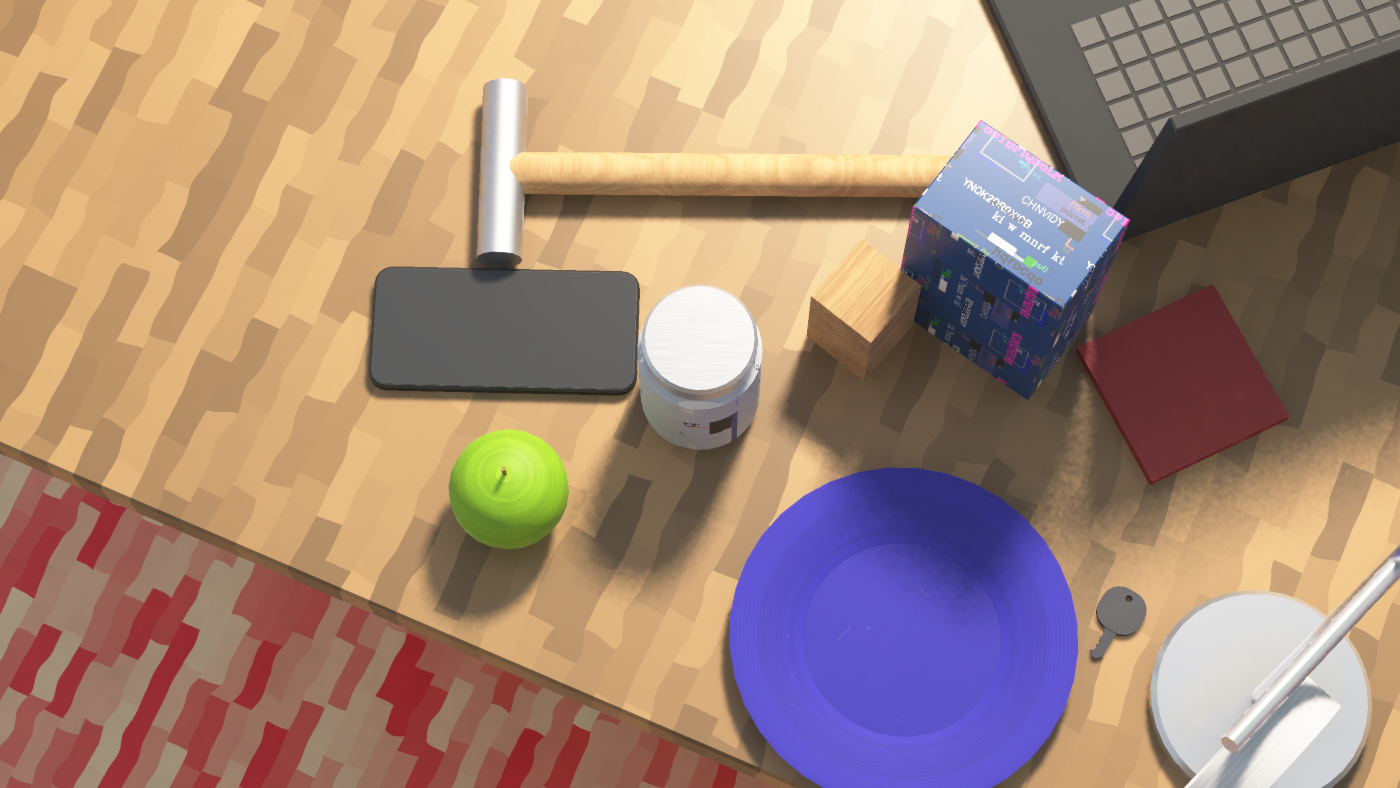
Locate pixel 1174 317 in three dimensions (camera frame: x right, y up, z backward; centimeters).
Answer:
(27.7, 4.5, -151.5)

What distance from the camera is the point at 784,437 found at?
59.11 inches

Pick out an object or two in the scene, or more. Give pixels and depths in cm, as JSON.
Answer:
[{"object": "hammer", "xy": [656, 174], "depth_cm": 152.6}, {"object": "tile", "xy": [1181, 384], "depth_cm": 150.2}]

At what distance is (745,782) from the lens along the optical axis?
2333 millimetres

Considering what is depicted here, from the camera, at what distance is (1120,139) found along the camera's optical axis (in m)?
1.546

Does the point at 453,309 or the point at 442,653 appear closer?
the point at 453,309

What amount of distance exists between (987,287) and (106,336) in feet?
1.699

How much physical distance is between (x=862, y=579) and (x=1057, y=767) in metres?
0.151

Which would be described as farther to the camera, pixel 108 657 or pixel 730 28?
pixel 108 657

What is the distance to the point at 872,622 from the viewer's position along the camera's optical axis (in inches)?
57.60

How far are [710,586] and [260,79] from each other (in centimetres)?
41.7

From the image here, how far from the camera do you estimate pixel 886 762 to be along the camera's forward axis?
143.2cm

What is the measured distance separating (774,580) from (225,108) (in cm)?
44.2

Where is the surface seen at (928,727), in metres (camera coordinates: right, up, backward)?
(0.127, -0.186, -1.444)

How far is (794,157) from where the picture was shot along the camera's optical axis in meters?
1.530

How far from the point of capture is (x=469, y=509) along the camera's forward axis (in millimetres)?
1435

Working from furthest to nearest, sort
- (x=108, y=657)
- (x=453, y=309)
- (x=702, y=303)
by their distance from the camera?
(x=108, y=657)
(x=453, y=309)
(x=702, y=303)

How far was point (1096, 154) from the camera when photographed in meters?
1.543
